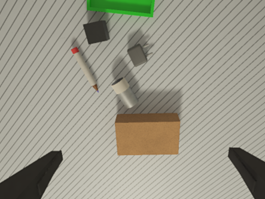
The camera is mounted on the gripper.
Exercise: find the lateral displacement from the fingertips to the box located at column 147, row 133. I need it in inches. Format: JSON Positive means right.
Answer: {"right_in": 0.4}
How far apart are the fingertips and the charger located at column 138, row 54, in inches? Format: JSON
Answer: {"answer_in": 11.3}
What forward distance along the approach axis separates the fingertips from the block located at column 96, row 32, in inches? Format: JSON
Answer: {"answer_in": 10.5}
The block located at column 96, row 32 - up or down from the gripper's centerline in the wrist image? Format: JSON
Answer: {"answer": "up"}
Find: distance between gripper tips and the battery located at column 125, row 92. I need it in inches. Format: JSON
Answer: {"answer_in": 11.2}
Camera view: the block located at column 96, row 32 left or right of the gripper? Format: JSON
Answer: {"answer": "left"}
